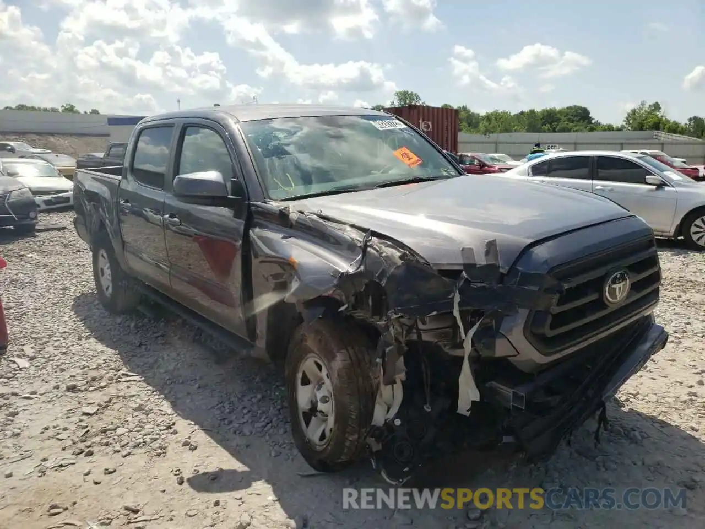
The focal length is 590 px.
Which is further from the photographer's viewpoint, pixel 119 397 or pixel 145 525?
pixel 119 397

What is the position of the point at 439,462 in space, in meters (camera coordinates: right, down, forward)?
(0.45, 1.01, 2.99)

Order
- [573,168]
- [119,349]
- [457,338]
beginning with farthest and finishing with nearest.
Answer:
[573,168] > [119,349] > [457,338]

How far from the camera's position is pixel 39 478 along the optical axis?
3.15 m

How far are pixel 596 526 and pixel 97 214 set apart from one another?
5252 mm

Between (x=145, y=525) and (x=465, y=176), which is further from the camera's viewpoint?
(x=465, y=176)

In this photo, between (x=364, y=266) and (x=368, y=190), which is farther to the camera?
(x=368, y=190)

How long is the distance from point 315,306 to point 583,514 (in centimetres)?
157

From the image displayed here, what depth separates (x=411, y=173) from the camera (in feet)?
12.9

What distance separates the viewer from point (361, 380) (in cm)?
267

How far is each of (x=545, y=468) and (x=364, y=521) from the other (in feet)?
3.34

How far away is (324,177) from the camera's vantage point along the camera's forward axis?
3.62 metres

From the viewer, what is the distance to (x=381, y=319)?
249 cm

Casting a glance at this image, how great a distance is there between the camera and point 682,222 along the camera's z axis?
8859 mm

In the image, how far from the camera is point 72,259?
29.7ft

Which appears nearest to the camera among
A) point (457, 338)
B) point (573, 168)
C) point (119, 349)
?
point (457, 338)

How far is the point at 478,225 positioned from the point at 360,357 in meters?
0.81

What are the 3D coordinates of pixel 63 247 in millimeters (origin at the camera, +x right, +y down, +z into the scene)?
(-5004, -300, 10117)

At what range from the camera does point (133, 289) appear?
564cm

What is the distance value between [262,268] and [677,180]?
8.14 m

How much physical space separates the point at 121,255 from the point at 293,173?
2628 mm

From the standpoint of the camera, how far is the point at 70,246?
1021 cm

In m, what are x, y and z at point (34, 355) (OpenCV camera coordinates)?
(-2.66, 0.76, 4.90)
